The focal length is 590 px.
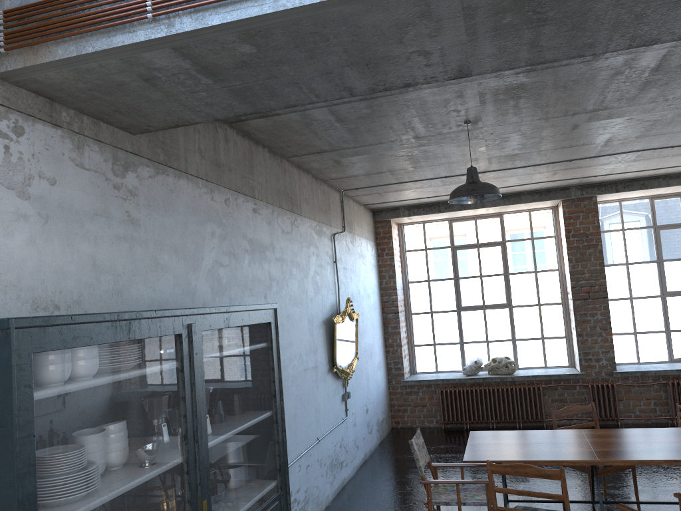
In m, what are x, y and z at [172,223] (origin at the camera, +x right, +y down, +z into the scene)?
(-1.17, -0.22, 4.09)

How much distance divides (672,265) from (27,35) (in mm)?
10343

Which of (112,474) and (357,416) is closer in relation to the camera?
(112,474)

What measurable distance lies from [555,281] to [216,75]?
8988 mm

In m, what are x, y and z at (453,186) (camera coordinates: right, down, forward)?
(1.73, -1.05, 8.98)

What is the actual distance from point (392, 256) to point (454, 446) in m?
3.45

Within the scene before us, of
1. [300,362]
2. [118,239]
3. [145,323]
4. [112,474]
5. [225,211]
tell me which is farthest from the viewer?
[300,362]

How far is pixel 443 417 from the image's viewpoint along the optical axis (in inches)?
400

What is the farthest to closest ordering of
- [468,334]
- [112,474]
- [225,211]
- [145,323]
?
[468,334], [225,211], [145,323], [112,474]

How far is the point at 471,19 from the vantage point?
8.30ft

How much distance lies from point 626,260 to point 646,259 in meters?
0.32

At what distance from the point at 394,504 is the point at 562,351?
5277 millimetres

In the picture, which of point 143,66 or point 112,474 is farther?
point 143,66

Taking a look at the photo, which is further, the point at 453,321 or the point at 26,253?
the point at 453,321

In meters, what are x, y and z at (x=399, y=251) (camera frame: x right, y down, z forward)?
(1.12, -0.08, 11.20)

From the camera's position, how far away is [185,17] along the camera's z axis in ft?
8.01

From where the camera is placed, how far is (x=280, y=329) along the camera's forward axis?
19.2 feet

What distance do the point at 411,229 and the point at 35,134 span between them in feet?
29.2

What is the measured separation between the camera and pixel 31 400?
6.59 ft

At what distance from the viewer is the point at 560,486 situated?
6.69 m

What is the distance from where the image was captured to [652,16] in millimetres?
2639

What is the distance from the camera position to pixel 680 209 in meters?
10.1

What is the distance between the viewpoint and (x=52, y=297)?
9.67 ft
